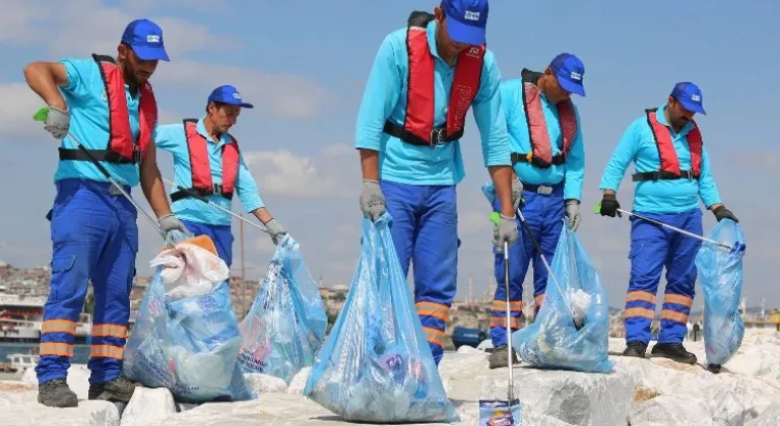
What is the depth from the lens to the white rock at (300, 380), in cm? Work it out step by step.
Opposite edges: (306, 366), (296, 394)
Real span parallel to the image plane: about 15.2 cm
Span in pixels = sqrt((306 - 296)^2 + (394 - 366)^2) = 30 px
Focal length: about 1220 px
Depth = focal length * real span / span in pixels = 1220 * 15.2 / 30 = 618.1 cm
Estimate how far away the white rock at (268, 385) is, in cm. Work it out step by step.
Opposite edges: (247, 383), (287, 383)
Real span parallel to the image plane: about 20.6 cm
Span in pixels = 287 - 247 = 40 px
Depth = focal length * real span / span in pixels = 1220 * 20.6 / 40 = 628.3 cm
